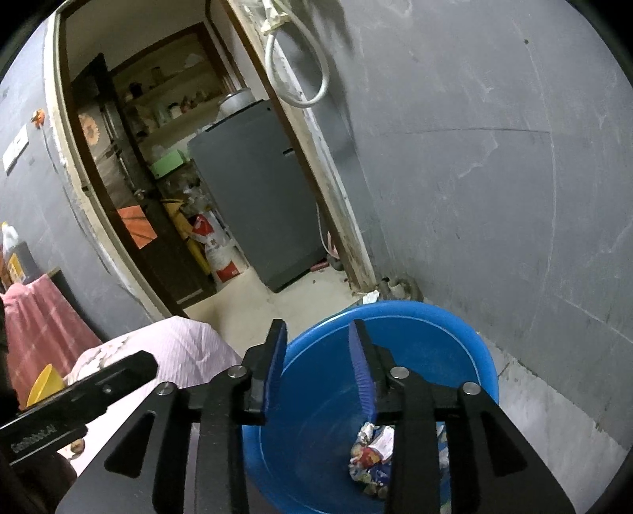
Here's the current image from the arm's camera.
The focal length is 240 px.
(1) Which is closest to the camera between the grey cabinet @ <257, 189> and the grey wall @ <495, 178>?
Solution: I'd say the grey wall.
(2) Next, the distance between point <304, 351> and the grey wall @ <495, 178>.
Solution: Roughly 437 millimetres.
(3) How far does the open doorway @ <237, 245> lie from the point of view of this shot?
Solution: Somewhere near 1082 millimetres.
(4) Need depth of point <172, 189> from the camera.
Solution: Maybe 1475 millimetres.
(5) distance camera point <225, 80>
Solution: That's 1372 millimetres.
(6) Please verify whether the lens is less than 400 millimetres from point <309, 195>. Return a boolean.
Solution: False
